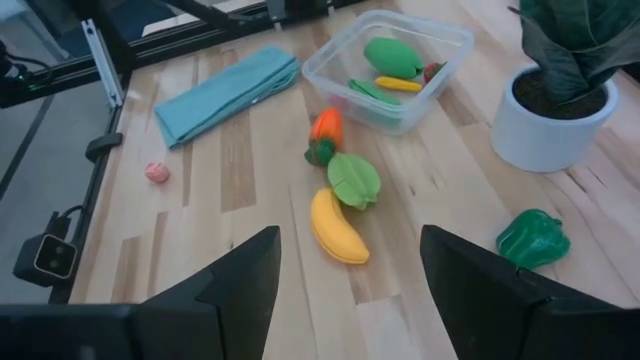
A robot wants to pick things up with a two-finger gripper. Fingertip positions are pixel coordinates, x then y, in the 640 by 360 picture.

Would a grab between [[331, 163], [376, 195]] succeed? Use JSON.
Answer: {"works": false, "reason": "too_narrow"}

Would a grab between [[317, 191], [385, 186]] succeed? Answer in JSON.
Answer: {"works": true}

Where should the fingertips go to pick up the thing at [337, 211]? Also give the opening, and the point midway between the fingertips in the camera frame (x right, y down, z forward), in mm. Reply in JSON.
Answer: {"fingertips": [[322, 184], [383, 172]], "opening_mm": 73, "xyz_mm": [36, -4, 383]}

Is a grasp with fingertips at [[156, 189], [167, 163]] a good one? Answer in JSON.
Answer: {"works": true}

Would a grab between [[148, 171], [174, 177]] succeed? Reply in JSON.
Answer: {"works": true}

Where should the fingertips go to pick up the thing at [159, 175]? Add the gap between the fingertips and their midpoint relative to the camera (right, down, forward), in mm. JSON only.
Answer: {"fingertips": [[140, 179], [180, 173]], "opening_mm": 60, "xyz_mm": [-224, -7, 449]}

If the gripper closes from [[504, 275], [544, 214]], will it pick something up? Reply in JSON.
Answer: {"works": true}

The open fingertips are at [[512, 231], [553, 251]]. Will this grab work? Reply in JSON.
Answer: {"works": false, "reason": "too_narrow"}

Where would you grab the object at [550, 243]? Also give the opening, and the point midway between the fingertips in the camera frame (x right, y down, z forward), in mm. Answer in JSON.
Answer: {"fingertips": [[494, 223], [569, 271]], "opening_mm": 70, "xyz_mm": [191, 59, 297]}

